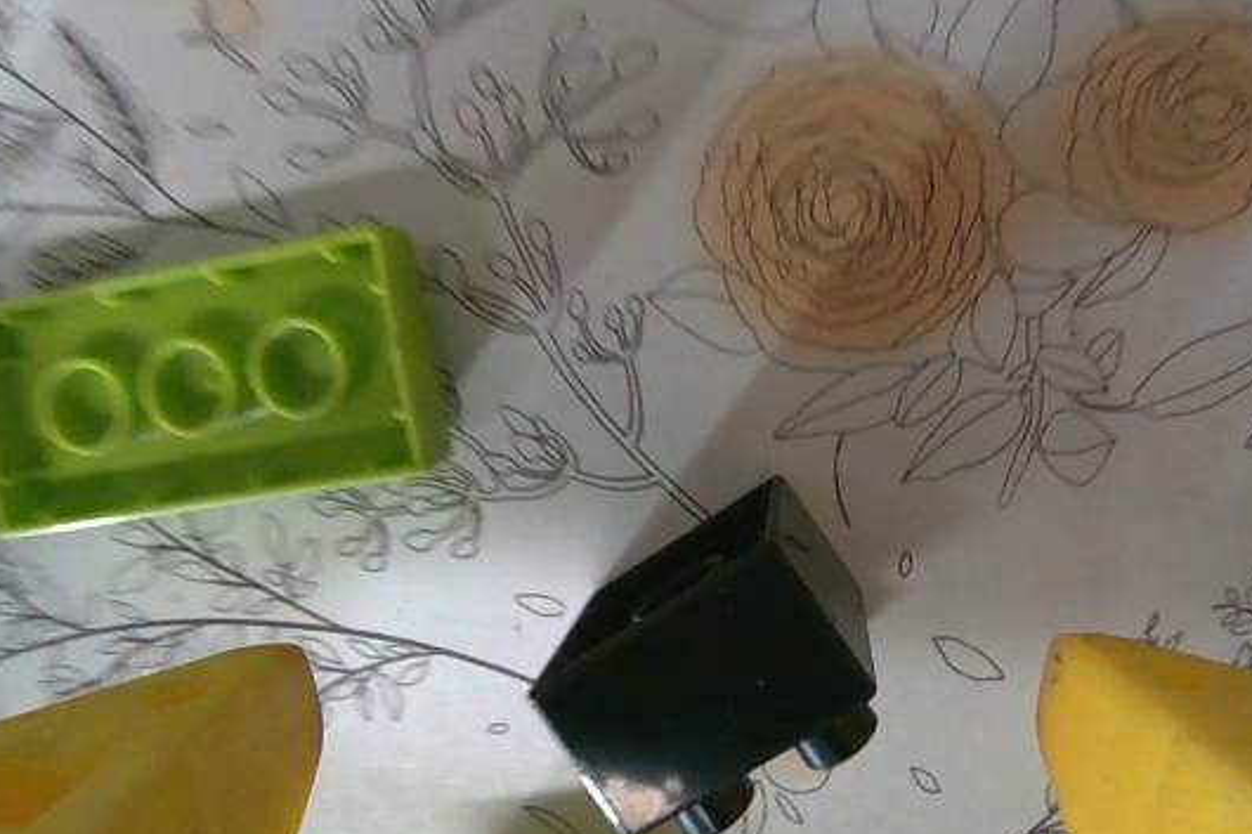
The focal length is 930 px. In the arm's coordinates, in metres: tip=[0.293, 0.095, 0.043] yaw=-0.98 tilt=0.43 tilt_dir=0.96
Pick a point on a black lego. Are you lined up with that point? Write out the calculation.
Black lego: pixel (721, 655)
Going straight down, the gripper lands at: (680, 684)
Error right in the image ~ 0.004 m
Error up in the image ~ 0.003 m
Image right, in the arm's axes = (cos(yaw), sin(yaw)) = (cos(-0.98), sin(-0.98)) = (0.557, -0.830)
Image up, in the arm's axes = (-sin(yaw), cos(yaw)) = (0.830, 0.557)
Move = error right * image right + error up * image up = 0.004 * (0.557, -0.830) + 0.003 * (0.830, 0.557) = (0.005, -0.002) m
Goal = tip + move = (0.293, 0.095) + (0.005, -0.002) = (0.298, 0.093) m
Length of the move = sqrt(0.005**2 + (-0.002)**2) = 0.005 m
Lined up (within 0.02 m)? 0.005 < 0.02, so yes
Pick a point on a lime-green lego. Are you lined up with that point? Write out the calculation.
Lime-green lego: pixel (201, 386)
Going straight down, the gripper lands at: (680, 684)
Error right in the image ~ -0.068 m
Error up in the image ~ 0.028 m
Image right, in the arm's axes = (cos(yaw), sin(yaw)) = (cos(-0.98), sin(-0.98)) = (0.557, -0.830)
Image up, in the arm's axes = (-sin(yaw), cos(yaw)) = (0.830, 0.557)
Move = error right * image right + error up * image up = -0.068 * (0.557, -0.830) + 0.028 * (0.830, 0.557) = (-0.015, 0.072) m
Goal = tip + move = (0.293, 0.095) + (-0.015, 0.072) = (0.278, 0.167) m
Length of the move = sqrt((-0.015)**2 + 0.072**2) = 0.074 m
Lined up (within 0.02 m)? 0.074 >= 0.02, so no
